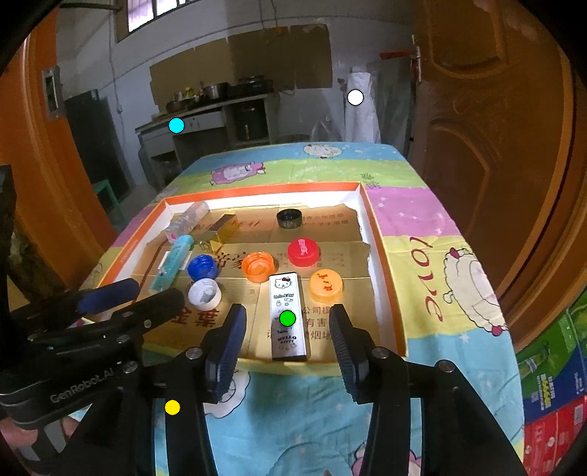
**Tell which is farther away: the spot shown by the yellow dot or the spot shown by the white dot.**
I'd go with the spot shown by the white dot.

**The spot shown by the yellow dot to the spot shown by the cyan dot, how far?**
Roughly 1961 mm in a straight line.

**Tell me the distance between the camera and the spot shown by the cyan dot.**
Around 1453 mm.

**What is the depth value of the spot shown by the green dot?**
Estimated at 170 mm.

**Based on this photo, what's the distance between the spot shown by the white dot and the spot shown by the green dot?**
Best guess: 1421 mm.

